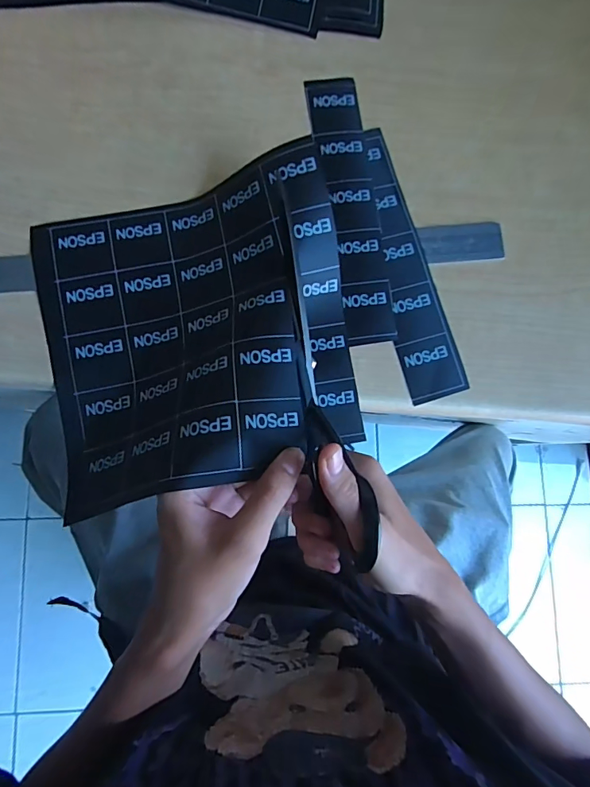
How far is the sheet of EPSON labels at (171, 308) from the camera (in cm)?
28.6
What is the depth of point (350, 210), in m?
0.326
